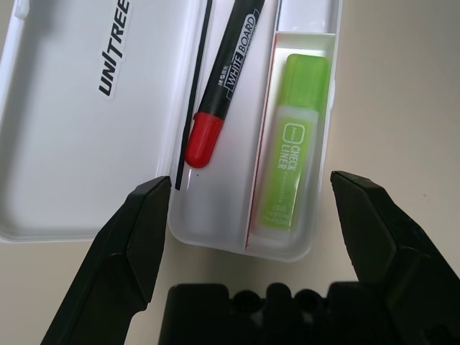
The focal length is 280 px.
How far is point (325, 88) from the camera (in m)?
0.168
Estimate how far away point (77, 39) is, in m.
0.130
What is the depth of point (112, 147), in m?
0.148
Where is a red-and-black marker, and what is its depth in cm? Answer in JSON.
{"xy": [213, 109], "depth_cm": 17.1}
